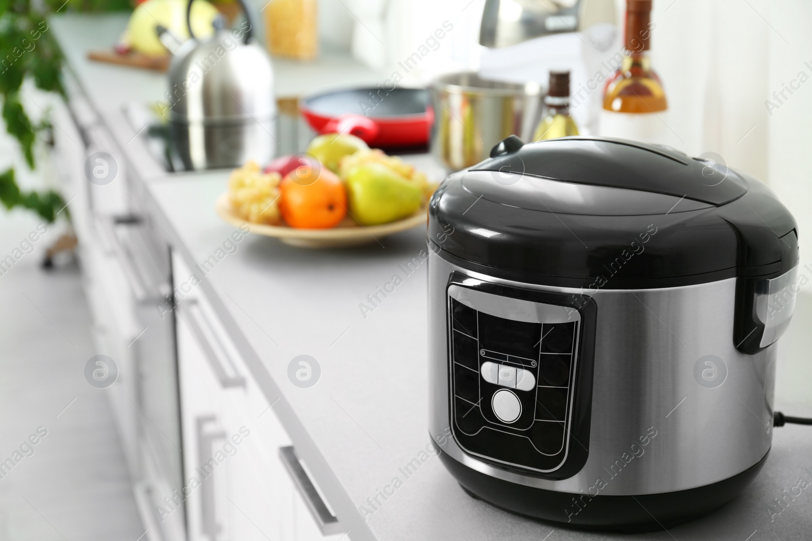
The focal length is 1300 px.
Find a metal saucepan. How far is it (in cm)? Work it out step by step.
Position in the image: (479, 116)
Edge pixels: (431, 132), (543, 94)
Size in the image = sqrt((543 - 431)^2 + (132 - 94)^2) = 118 px
Physical size ≈ 16.4 cm
Depth = focal length * physical size / size in the image = 1300 * 16.4 / 118 = 180.7 cm
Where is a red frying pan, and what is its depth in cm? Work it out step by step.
Position in the image: (372, 115)
Edge pixels: (299, 109), (429, 121)
Size in the image = sqrt((429 - 299)^2 + (121 - 109)^2) = 131 px
Physical size ≈ 21.4 cm
Depth = focal length * physical size / size in the image = 1300 * 21.4 / 131 = 212.4 cm
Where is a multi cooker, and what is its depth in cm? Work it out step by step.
Position in the image: (607, 328)
Edge pixels: (603, 527), (610, 140)
Size in the image = sqrt((610 - 603)^2 + (527 - 140)^2) = 387 px
Physical size ≈ 32.8 cm
Depth = focal length * physical size / size in the image = 1300 * 32.8 / 387 = 110.2 cm
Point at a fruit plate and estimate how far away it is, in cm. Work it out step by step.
Position in the image: (322, 236)
Edge pixels: (217, 215), (424, 226)
Size in the image = sqrt((424 - 217)^2 + (226 - 215)^2) = 207 px
Physical size ≈ 26.1 cm
Depth = focal length * physical size / size in the image = 1300 * 26.1 / 207 = 163.9 cm
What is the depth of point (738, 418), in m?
1.121
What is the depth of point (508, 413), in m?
1.122
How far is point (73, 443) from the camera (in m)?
2.606
